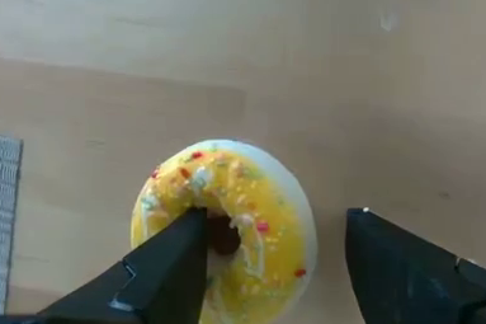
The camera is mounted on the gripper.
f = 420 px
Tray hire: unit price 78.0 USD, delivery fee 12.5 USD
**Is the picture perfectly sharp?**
No, the picture looks soft and a little blurry.

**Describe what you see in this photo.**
A donut with yellow icing and colourful sprinkles sits on a light wooden surface. Two black gripper fingers reach in from the bottom of the view, one of them overlapping the donut. Part of a grey object shows at the left edge.

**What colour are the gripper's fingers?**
The gripper's fingers are black.

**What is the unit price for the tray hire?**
The unit price is 78.0 USD.

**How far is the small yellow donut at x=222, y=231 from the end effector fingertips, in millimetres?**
19

